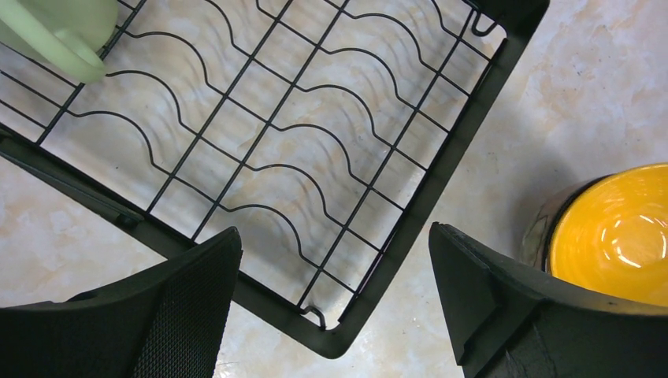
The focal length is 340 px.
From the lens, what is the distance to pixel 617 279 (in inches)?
9.48

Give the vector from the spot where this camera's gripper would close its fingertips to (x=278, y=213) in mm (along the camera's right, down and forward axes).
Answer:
(-49, 0, 122)

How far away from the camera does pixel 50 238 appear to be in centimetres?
25.6

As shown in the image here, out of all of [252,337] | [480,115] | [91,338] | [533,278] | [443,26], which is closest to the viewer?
[91,338]

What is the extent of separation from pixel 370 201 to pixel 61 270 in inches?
9.56

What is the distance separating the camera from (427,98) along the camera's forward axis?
290 millimetres

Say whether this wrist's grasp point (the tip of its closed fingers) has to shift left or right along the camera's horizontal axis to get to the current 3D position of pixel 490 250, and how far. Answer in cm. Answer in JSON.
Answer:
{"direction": "right", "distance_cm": 5.0}

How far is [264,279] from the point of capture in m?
0.269

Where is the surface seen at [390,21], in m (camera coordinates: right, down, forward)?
(0.044, -0.144, 0.291)

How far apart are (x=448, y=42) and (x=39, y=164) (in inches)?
12.27

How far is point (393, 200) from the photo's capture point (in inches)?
11.09

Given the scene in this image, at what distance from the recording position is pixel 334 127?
0.925ft

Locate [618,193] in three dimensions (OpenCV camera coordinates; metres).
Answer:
(0.188, 0.003, 0.227)

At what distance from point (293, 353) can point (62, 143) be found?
24.2cm

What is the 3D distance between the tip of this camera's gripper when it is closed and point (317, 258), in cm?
13.1

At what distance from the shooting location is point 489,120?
0.295 metres

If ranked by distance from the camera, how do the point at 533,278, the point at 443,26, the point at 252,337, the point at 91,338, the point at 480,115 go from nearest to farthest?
the point at 91,338 → the point at 533,278 → the point at 480,115 → the point at 252,337 → the point at 443,26

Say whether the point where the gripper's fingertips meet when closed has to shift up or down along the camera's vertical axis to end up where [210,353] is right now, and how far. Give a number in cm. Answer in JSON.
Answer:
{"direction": "down", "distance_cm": 3.4}

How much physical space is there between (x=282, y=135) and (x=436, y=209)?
0.142 metres

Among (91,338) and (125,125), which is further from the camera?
(125,125)

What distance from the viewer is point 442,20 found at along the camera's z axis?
0.966 ft

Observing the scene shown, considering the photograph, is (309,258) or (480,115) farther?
(309,258)

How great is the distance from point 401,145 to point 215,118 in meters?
0.153

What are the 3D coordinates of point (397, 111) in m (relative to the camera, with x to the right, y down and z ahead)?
(0.049, -0.065, 0.287)

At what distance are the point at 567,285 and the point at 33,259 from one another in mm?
335

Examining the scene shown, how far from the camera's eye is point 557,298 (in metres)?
0.071

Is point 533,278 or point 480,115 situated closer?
point 533,278
